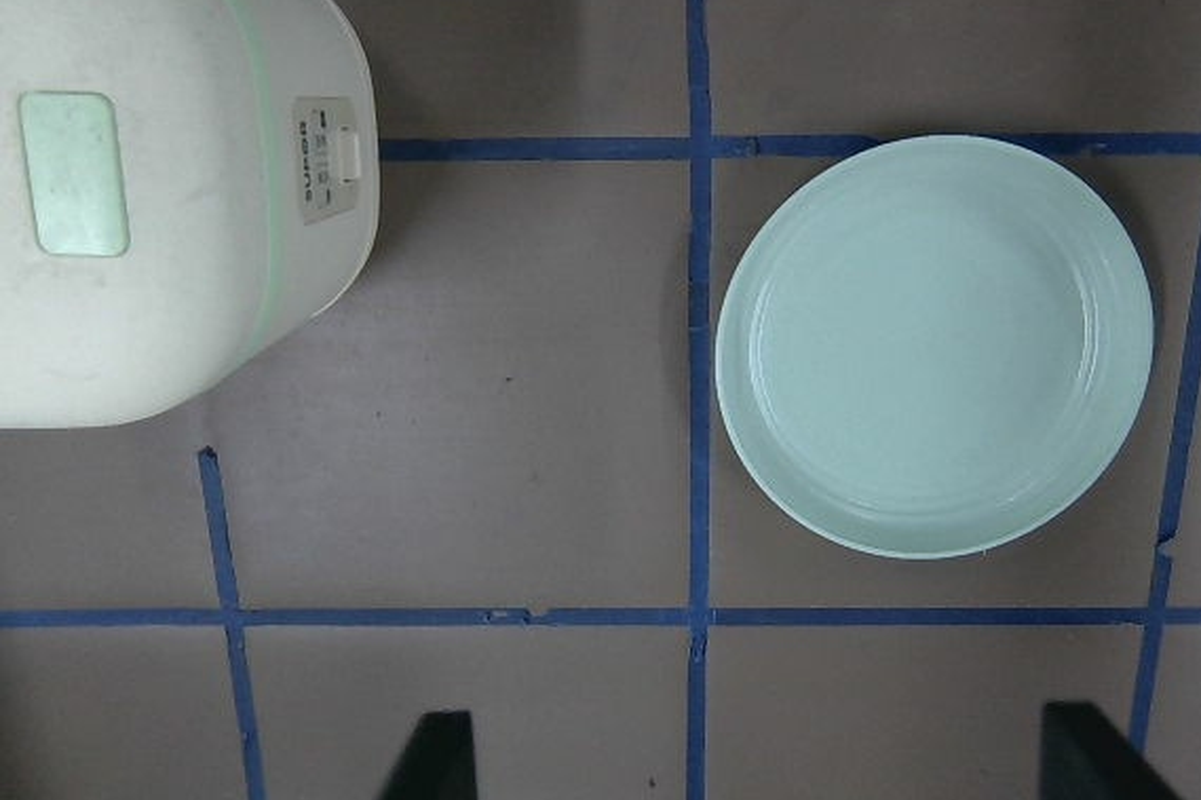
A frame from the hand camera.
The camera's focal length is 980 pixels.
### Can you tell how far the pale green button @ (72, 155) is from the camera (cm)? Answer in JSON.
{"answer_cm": 27}

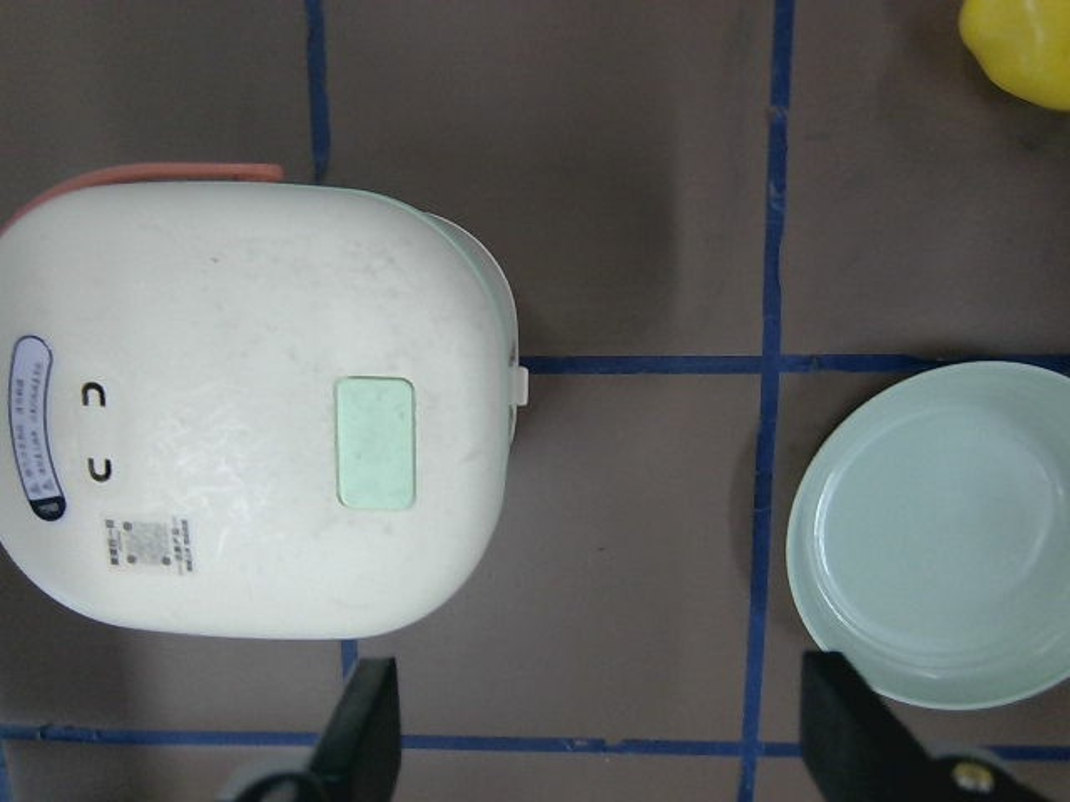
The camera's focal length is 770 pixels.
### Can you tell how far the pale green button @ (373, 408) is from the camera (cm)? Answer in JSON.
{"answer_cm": 25}

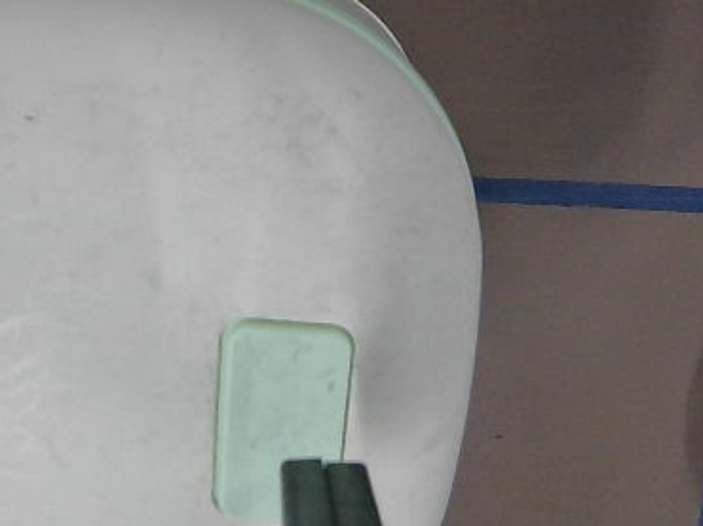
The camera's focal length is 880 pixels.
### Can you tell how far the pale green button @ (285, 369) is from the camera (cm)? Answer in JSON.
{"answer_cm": 17}

